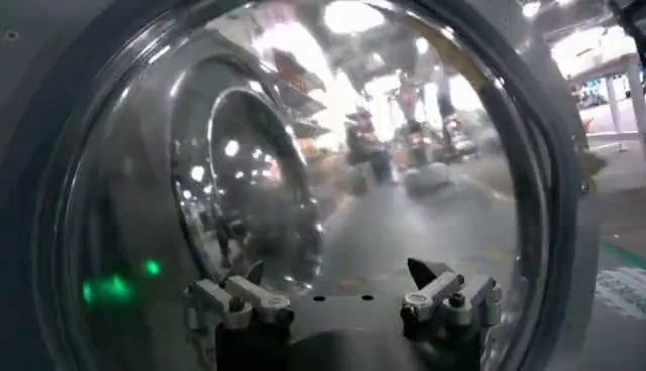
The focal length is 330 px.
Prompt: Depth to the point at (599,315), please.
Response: 94.5 cm.

